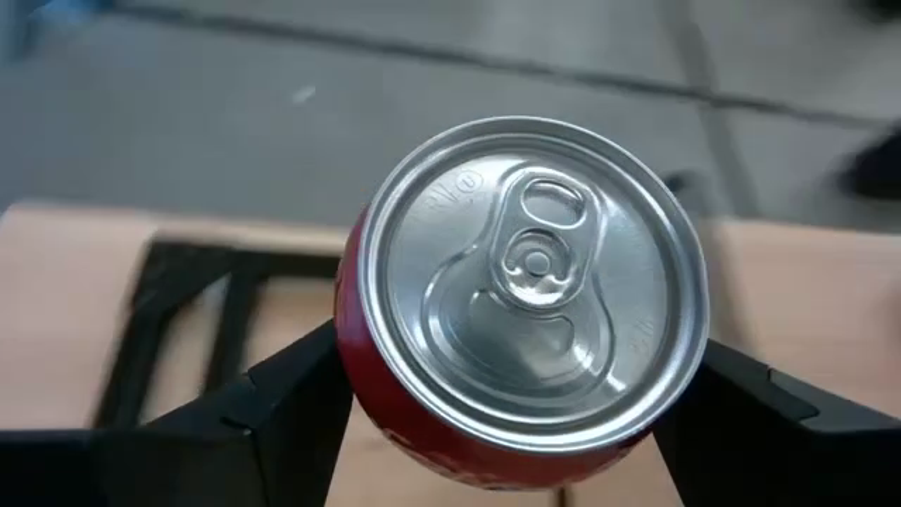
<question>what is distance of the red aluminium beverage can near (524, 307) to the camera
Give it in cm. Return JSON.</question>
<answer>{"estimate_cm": 6.7}</answer>
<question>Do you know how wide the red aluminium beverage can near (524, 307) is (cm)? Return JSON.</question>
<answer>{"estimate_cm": 5.4}</answer>
